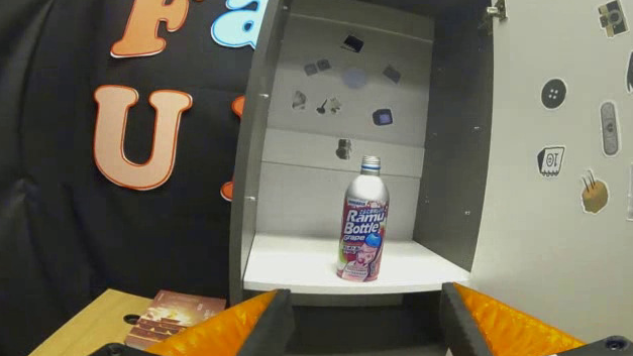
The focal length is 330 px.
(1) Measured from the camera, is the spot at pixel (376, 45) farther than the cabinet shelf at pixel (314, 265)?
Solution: Yes
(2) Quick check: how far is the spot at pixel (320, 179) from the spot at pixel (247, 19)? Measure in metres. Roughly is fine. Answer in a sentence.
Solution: The distance is about 0.56 m.
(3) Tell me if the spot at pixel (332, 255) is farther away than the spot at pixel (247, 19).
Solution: No
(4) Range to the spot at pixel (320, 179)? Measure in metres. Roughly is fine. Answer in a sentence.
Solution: That's 0.68 m.
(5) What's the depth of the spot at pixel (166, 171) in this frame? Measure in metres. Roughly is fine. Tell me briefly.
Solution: About 0.80 m from the camera.
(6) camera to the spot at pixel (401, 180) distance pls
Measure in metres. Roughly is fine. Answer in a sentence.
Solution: It's 0.70 m away.
